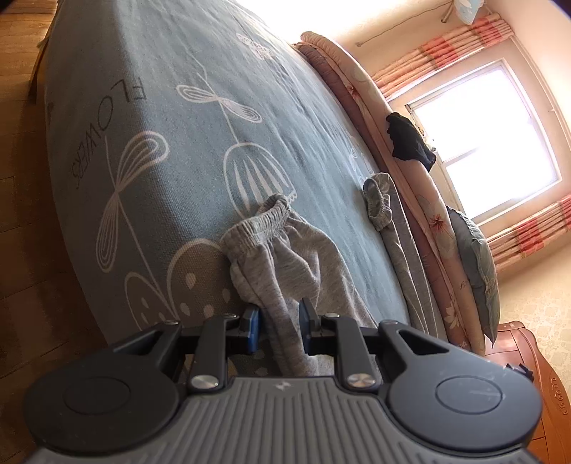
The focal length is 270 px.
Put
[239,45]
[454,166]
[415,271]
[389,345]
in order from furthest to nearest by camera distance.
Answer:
1. [454,166]
2. [415,271]
3. [239,45]
4. [389,345]

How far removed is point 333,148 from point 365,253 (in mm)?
227

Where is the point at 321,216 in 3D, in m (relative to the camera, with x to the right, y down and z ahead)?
(0.047, -0.029, 0.316)

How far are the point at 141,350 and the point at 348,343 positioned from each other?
7.2 centimetres

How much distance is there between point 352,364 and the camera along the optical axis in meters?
0.07

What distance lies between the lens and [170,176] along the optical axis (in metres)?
0.16

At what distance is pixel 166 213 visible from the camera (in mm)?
148

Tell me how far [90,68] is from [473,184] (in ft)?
9.74

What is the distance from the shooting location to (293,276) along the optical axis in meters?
0.19

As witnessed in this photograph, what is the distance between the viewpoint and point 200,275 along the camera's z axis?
15.1 centimetres

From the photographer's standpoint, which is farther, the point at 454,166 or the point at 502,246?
the point at 454,166

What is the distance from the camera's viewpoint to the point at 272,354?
6.23 inches

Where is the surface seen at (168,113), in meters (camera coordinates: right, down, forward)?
(-0.088, -0.099, 0.176)

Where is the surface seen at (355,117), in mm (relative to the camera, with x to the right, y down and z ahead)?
(305, -517, 1003)

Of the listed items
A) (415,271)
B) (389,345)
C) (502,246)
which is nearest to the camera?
(389,345)

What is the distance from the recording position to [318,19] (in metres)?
1.39

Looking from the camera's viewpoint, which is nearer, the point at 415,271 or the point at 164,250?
the point at 164,250

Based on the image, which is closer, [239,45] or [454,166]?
[239,45]

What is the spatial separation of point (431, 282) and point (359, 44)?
87.07 inches

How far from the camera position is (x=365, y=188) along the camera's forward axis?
52.9 centimetres

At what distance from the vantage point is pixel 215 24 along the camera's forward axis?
325mm

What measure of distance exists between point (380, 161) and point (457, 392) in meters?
1.10

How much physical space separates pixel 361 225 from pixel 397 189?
70.9 cm
